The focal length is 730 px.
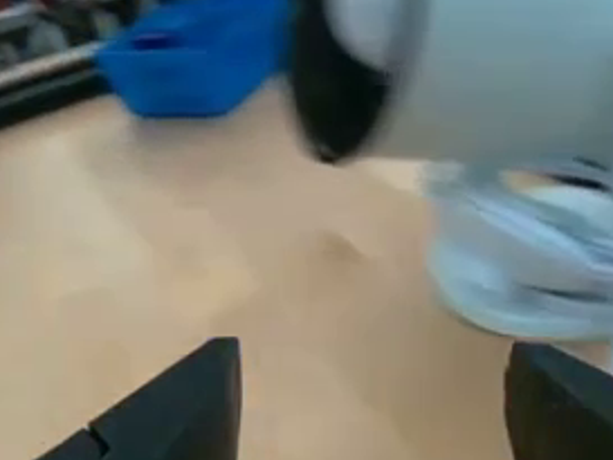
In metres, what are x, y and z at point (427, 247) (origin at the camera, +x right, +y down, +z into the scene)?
(0.058, 0.009, 0.350)

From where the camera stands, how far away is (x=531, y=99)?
21.7 centimetres

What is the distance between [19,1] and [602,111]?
2124 millimetres

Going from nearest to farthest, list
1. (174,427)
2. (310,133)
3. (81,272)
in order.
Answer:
(174,427)
(310,133)
(81,272)

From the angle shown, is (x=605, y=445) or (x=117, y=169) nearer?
(x=605, y=445)

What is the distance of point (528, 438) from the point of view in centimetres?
9.5

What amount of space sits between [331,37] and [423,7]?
9.0 cm

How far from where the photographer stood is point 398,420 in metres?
0.260

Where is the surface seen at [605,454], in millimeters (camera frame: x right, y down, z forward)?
(31, 24, 76)

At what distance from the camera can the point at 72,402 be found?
0.988ft

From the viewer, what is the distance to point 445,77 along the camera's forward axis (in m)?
0.203

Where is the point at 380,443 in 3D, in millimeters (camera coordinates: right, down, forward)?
(26, 75, 253)

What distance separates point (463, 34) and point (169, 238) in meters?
0.247

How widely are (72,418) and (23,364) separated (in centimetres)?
5.4

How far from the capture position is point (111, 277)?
0.382 m

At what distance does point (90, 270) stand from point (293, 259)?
11.4 centimetres

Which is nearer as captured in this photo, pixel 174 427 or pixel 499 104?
pixel 174 427

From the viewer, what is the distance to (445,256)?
31.3cm

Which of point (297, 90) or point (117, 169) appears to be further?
point (117, 169)

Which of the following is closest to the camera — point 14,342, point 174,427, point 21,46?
point 174,427

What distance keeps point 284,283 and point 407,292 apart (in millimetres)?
61

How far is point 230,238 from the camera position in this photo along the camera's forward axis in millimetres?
393

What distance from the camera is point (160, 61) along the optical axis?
52.8cm
